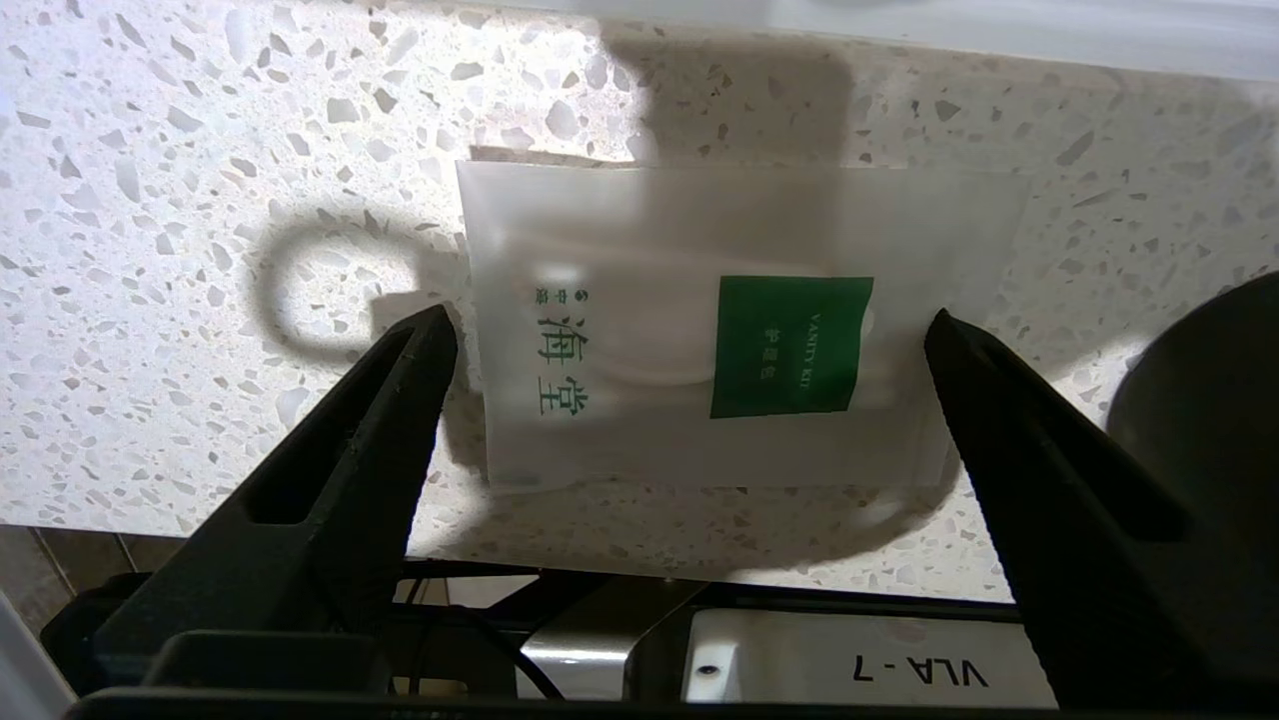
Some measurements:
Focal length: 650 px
Q: How much distance lies between the plain white packet at (606,248) and the green label at (787,336), point to point (cm)?
A: ~3.8 cm
Q: Ignore everything else; how wide is the green label at (787,336) (cm)?
A: ~2.8 cm
